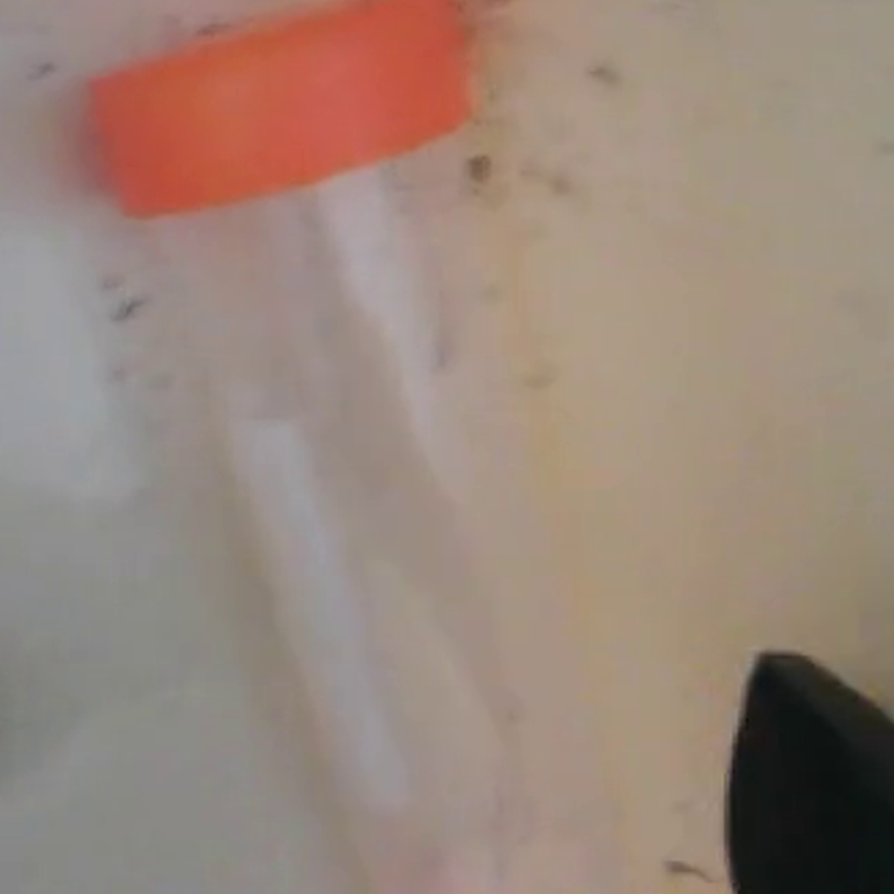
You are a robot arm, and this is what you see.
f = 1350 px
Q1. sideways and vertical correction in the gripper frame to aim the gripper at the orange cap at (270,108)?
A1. Left 0.8 centimetres, then up 5.4 centimetres.

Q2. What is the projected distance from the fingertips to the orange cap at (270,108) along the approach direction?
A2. 1.1 centimetres.

